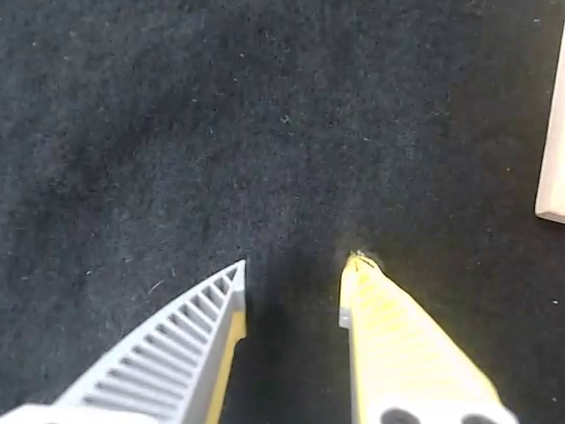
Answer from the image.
What's the depth to the spot at pixel x=454, y=421 in cm? Answer in a sentence.
The spot at pixel x=454, y=421 sits about 7.3cm away.
24cm — is the spot at pixel x=456, y=335 closer than that to the camera? Answer yes or no.
Yes
how much behind the spot at pixel x=111, y=416 is the spot at pixel x=406, y=104
Answer in cm. Tell me briefly.
Approximately 6.6cm.
How far is the spot at pixel x=264, y=361 away from the spot at pixel x=124, y=250 in cm? Answer in a sentence.
I'd say 5.0cm.
What's the depth of the spot at pixel x=52, y=349 in this frame in cm? Answer in a sentence.
It's roughly 13.0cm from the lens.
